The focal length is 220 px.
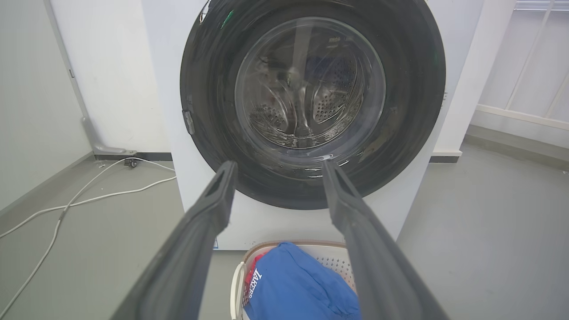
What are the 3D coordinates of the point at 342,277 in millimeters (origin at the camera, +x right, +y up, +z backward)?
(146, -308, -535)

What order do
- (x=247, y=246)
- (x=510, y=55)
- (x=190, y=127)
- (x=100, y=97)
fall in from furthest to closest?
1. (x=510, y=55)
2. (x=100, y=97)
3. (x=247, y=246)
4. (x=190, y=127)

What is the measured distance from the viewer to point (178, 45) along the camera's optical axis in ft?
1.289

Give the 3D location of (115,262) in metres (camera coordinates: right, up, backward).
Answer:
(-0.510, -0.332, -0.643)

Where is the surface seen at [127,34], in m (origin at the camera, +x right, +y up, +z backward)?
(-0.648, 0.497, -0.880)

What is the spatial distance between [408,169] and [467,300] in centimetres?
41.0

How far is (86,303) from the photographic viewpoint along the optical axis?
0.531 m

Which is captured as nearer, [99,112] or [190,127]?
[190,127]

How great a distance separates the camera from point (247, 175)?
1.589 feet

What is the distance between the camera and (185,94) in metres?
0.405

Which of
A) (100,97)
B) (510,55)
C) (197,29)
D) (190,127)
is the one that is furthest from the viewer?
(510,55)

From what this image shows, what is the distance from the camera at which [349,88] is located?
46.6cm

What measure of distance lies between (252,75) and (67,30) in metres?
1.019

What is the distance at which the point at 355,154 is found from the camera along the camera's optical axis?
489mm

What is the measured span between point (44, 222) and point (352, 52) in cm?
117.7

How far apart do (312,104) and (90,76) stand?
109.1 cm

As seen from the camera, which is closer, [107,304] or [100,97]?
[107,304]

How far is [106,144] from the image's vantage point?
1.127m

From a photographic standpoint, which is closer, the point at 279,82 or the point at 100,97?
the point at 279,82

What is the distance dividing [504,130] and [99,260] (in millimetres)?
2331

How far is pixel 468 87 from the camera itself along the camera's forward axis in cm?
102.3

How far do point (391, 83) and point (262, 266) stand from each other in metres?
0.470

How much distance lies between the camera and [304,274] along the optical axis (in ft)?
1.585
